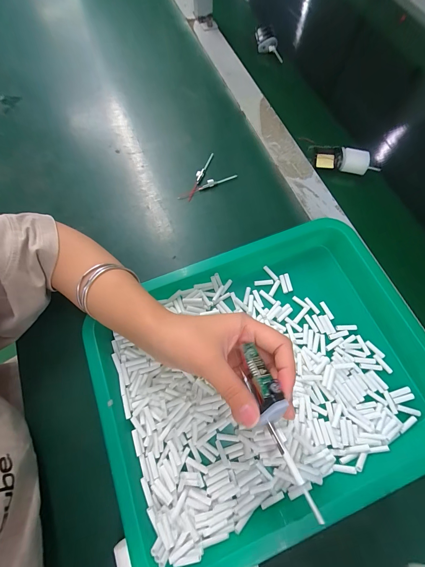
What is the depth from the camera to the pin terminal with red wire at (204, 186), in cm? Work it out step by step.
Opposite edges: (179, 199), (235, 174)
True size across the line of sight ≈ 8.8 cm
Size in pixels = sqrt((235 - 179)^2 + (199 - 174)^2) = 61 px
Focal length ≈ 260 px
Depth = focal length * true size / size in pixels = 260 * 8.8 / 61 = 37.5 cm
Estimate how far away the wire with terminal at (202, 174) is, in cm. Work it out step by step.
Opposite edges: (211, 152), (188, 201)
True size across the line of sight ≈ 7.8 cm
Size in pixels = sqrt((211 - 188)^2 + (201 - 152)^2) = 54 px
Depth = focal length * true size / size in pixels = 260 * 7.8 / 54 = 37.6 cm
